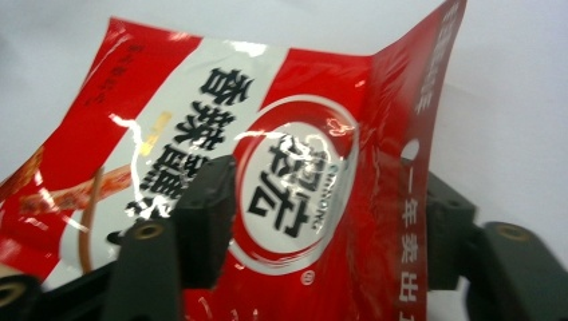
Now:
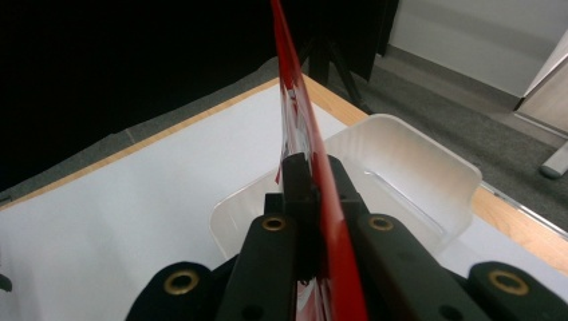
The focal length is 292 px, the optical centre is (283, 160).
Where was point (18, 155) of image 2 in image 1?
out of view
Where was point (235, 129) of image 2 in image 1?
out of view
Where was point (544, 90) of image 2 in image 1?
out of view
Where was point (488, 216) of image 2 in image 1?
out of view
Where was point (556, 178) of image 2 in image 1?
out of view
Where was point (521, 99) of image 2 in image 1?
out of view
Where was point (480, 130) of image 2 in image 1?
out of view
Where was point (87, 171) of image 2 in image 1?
out of view
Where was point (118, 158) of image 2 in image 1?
out of view
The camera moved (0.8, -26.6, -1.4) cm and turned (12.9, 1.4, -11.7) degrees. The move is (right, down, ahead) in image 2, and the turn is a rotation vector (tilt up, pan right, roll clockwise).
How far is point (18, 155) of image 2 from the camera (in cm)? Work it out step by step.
Same point in image 1: out of view, so can't triangulate
Depth by eye ≈ 107.3 cm
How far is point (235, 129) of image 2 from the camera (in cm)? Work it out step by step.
Same point in image 1: out of view, so can't triangulate
Depth by eye ≈ 46.4 cm
